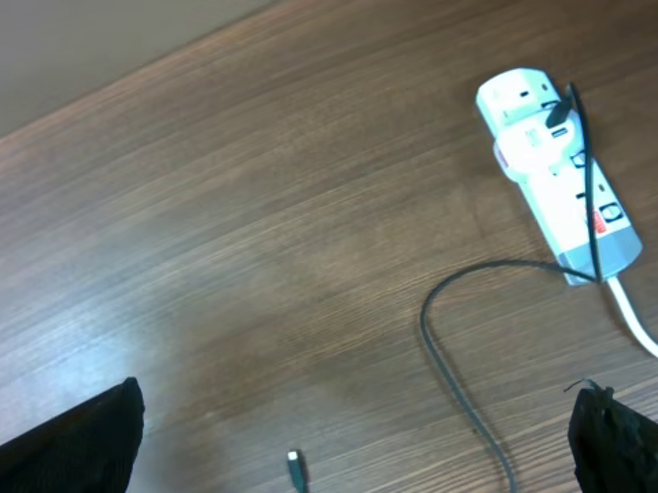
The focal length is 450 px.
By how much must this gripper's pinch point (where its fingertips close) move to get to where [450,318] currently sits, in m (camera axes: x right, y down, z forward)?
(0.105, 0.031, 0.303)

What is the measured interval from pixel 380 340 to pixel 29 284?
385 millimetres

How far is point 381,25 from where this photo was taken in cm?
47.5

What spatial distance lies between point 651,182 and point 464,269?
0.618 ft

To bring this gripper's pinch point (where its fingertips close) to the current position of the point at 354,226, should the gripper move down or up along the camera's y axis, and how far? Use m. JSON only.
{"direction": "up", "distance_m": 0.054}

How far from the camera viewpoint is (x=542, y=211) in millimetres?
381

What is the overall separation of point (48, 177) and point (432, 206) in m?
0.43

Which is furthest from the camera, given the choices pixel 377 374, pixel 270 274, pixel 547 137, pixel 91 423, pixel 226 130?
pixel 226 130

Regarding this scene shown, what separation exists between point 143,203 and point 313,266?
20.3cm

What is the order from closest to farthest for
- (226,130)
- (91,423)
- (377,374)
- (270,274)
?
(91,423) < (377,374) < (270,274) < (226,130)

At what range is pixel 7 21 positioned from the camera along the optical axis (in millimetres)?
429

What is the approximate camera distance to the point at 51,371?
1.547ft

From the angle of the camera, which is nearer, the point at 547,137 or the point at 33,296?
the point at 547,137

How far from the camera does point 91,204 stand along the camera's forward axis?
50.4cm

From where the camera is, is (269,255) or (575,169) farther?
(269,255)

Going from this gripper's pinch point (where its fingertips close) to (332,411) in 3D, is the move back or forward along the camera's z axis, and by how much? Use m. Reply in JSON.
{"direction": "forward", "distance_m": 0.309}

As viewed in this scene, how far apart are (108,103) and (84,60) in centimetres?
4.9

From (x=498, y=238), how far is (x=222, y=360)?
11.25 inches

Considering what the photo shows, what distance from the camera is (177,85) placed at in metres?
0.51

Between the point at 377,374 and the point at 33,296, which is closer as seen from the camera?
the point at 377,374

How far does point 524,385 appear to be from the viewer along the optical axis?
1.225 ft

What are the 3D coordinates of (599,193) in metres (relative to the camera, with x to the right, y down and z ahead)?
(0.237, -0.046, 0.372)

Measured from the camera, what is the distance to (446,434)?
379mm

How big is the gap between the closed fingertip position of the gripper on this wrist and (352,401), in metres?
0.33

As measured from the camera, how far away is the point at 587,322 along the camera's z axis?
372 millimetres

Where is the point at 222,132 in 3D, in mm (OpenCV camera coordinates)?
(-114, -124, 488)

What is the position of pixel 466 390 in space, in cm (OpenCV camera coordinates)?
(12.1, 12.7, 38.3)
